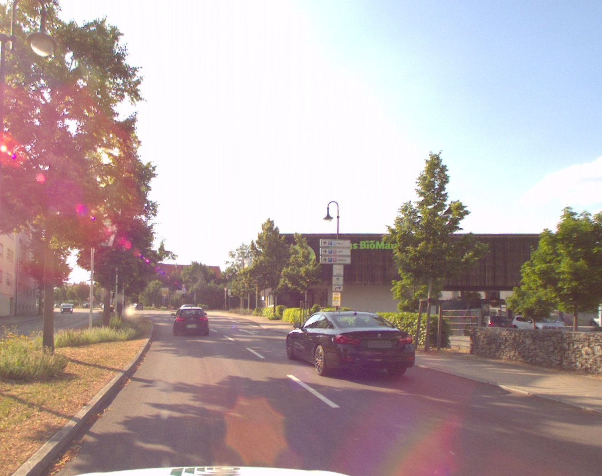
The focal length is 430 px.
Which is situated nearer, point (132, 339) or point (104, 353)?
point (104, 353)

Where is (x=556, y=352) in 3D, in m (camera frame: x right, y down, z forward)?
(5.44, 2.58, 10.84)

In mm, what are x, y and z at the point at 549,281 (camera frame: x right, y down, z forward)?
(9912, 2007, 20810)

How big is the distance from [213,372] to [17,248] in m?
48.6

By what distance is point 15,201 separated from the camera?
30.2ft

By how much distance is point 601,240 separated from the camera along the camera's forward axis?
20671mm

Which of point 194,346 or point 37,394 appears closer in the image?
point 37,394

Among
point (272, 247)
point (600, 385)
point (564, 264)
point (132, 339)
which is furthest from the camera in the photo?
point (272, 247)

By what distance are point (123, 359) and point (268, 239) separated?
92.4 ft

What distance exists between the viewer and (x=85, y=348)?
1260cm

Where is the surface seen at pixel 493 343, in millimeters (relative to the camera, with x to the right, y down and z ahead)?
(4920, 2875, 12722)

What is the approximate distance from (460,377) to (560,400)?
2306 mm

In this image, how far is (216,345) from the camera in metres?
15.6

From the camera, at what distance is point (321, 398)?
22.8 feet

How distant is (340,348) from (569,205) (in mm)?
17277

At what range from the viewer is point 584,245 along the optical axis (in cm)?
2170

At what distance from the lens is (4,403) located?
17.0 ft

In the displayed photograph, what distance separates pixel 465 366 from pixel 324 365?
3.86 meters

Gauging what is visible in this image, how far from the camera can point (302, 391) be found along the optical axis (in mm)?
7386

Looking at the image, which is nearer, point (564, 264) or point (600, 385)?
point (600, 385)

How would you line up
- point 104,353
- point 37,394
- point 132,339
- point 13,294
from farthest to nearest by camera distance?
1. point 13,294
2. point 132,339
3. point 104,353
4. point 37,394

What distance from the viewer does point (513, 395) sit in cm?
781

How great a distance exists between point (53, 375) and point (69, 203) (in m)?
3.73
